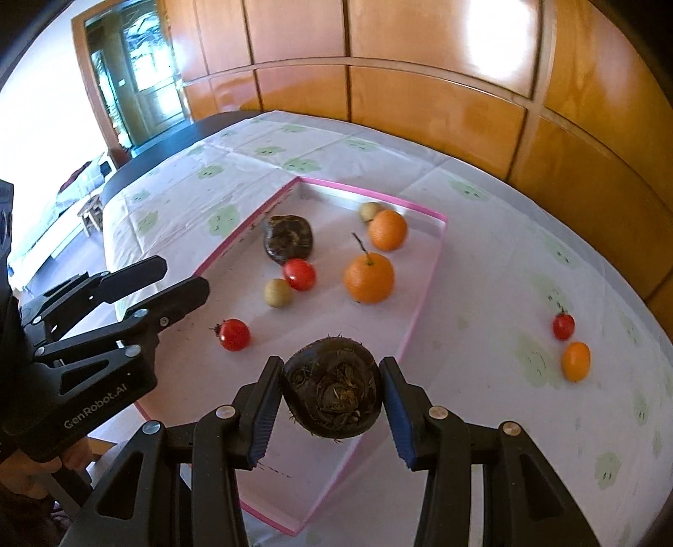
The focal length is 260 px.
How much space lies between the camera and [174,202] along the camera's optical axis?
0.35 meters

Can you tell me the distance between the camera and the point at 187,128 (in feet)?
2.18

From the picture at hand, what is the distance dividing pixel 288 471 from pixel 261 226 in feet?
0.78

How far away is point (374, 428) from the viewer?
16.4 centimetres

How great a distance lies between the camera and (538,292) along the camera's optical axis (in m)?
0.22

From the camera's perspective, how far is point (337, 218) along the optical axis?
282mm

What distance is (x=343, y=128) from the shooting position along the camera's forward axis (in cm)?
45.9

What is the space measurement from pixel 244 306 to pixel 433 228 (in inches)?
8.04

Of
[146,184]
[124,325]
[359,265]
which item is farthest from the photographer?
[146,184]

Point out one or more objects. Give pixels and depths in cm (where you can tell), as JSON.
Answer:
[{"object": "small orange", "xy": [575, 361]}, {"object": "pink-rimmed tray", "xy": [393, 315], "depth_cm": 21.0}, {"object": "small tomato", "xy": [563, 326]}]

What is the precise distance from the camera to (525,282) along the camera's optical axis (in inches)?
8.98

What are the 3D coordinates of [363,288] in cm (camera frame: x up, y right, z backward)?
(0.4, 2.4, -19.9)

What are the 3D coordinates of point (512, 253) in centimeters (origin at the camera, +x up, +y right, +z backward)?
(4.7, 21.6, -25.0)

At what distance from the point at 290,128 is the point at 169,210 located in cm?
32.3

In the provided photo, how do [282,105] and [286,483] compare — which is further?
[282,105]

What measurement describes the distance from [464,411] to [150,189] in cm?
61.9

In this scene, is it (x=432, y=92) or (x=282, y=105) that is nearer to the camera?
(x=432, y=92)

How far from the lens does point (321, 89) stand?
1.575 feet
